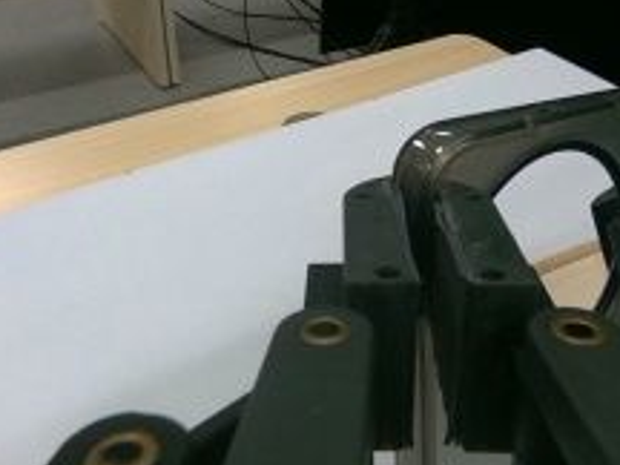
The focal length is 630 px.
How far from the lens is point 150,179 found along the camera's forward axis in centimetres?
40.5

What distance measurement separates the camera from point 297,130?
45.2 cm

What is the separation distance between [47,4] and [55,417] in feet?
7.590

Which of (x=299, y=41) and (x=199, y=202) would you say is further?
(x=299, y=41)

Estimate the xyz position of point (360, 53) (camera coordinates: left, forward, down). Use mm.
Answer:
(-135, 1616, -475)

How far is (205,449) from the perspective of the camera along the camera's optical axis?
66 mm

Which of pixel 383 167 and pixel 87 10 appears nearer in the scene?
pixel 383 167

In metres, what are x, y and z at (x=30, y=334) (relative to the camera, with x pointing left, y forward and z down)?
(0.132, 0.310, 0.048)

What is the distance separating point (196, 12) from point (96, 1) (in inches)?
13.08

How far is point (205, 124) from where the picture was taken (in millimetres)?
493

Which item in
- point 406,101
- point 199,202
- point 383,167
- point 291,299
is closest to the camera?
point 291,299

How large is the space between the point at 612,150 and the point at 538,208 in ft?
0.926

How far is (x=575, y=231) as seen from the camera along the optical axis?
37.4 cm

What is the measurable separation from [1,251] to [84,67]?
5.635 feet

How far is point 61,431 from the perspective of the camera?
0.273m

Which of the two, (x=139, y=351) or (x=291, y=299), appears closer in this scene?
(x=139, y=351)

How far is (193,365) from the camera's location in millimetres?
299

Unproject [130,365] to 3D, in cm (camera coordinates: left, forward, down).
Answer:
(8.2, 29.8, 6.1)

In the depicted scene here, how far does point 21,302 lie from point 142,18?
5.228 ft

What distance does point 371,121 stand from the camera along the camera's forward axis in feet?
1.523

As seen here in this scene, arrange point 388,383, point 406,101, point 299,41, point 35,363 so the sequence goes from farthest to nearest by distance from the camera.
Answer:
point 299,41
point 406,101
point 35,363
point 388,383

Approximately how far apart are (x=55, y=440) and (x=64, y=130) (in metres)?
1.522

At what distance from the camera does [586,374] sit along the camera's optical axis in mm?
62
